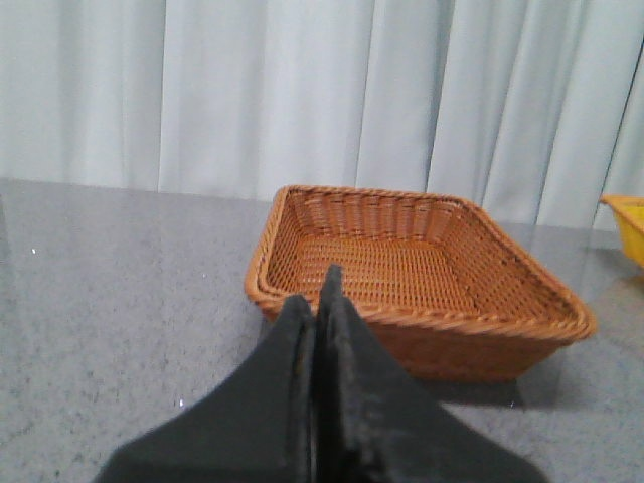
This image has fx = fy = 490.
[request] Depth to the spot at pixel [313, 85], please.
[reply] Approximately 74.9 cm
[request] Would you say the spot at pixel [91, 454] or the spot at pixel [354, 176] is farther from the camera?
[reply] The spot at pixel [354, 176]
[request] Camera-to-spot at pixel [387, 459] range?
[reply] Approximately 5.7 cm
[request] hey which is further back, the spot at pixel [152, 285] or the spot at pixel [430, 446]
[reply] The spot at pixel [152, 285]
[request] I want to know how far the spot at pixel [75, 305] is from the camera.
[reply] Approximately 42.4 cm
